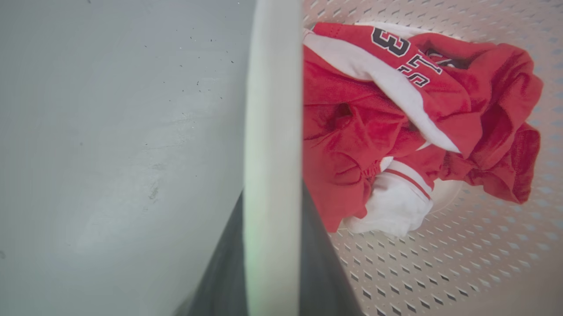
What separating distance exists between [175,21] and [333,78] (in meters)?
0.200

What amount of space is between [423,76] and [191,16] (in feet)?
0.822

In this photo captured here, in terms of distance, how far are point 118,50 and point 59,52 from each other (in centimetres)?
6.5

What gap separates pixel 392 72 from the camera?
0.159 m

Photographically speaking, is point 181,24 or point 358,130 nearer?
point 358,130

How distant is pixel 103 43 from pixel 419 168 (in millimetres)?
362

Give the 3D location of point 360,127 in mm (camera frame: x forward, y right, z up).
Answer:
(171, 64, 19)

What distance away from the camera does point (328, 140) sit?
0.170m

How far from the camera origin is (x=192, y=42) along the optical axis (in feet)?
0.818

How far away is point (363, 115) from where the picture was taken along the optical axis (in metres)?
0.174

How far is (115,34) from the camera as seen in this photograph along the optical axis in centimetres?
23.6

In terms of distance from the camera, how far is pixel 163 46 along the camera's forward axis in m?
0.247

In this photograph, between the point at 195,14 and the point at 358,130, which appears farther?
the point at 195,14

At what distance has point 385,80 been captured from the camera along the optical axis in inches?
6.36

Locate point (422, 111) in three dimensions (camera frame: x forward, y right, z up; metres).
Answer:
(0.162, 0.109, 0.031)

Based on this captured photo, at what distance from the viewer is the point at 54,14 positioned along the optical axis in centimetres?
22.0

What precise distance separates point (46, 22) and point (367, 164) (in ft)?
1.206

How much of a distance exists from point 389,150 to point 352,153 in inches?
1.21

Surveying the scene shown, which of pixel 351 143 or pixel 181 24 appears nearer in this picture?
pixel 351 143

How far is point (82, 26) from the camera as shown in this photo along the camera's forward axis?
22.8 centimetres

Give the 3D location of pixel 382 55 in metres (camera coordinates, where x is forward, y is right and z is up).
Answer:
(0.176, 0.085, 0.080)
